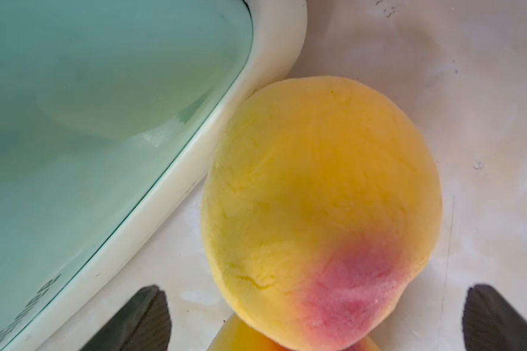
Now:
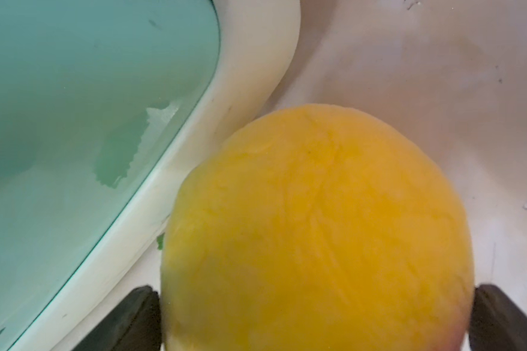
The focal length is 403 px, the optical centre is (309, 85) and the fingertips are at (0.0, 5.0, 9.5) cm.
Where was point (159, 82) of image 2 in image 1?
[211, 63]
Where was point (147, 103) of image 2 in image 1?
[195, 82]
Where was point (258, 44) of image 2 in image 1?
[278, 39]
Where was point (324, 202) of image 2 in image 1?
[333, 148]
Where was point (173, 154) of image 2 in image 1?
[209, 126]
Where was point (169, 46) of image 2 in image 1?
[221, 35]
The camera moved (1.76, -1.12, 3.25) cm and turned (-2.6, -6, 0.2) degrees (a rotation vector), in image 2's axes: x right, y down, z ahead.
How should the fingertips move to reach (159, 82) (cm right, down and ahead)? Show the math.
Same point in image 1: (211, 63)
Lens distortion: small
Without the rotation = (211, 63) rotated by (2.6, 6, -0.2) degrees = (254, 45)
Shift in x = 254 − 159 = 95 px
Pixels from centre = 254 − 309 = -55 px
Depth = (focal length × move right − pixels from centre × move ahead) / shift = (403 × 1.76 − (-55) × 3.25) / 95 = (709.28 − (-178.75)) / 95 = 888.03 / 95 = 9.3 cm
Right of the camera = (x − centre x) × depth / focal length = (159 − 309) × 9.3 / 403 = -3.5 cm
Down from the camera = (y − centre y) × depth / focal length = (82 − 85) × 9.3 / 403 = -0.1 cm
Offset = (right, down, depth) − fingertips = (-3.5, -0.1, 9.3) − (0.0, 5.0, 9.5) = (-3.5, -5.1, -0.2) cm
Between the fingers? no
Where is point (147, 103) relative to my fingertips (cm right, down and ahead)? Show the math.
Same point in image 1: (195, 82)
Lens distortion: small
Without the rotation = (195, 82) rotated by (2.6, 6, -0.2) degrees = (239, 64)
Shift in x = 239 − 147 = 92 px
Pixels from centre = 239 − 309 = -70 px
Depth = (focal length × move right − pixels from centre × move ahead) / shift = (403 × 1.76 − (-70) × 3.25) / 92 = (709.28 − (-227.5)) / 92 = 936.78 / 92 = 10.2 cm
Right of the camera = (x − centre x) × depth / focal length = (147 − 309) × 10.2 / 403 = -4.1 cm
Down from the camera = (y − centre y) × depth / focal length = (103 − 85) × 10.2 / 403 = 0.5 cm
Offset = (right, down, depth) − fingertips = (-4.1, 0.5, 10.2) − (0.0, 5.0, 9.5) = (-4.1, -4.5, 0.7) cm
Between the fingers? no
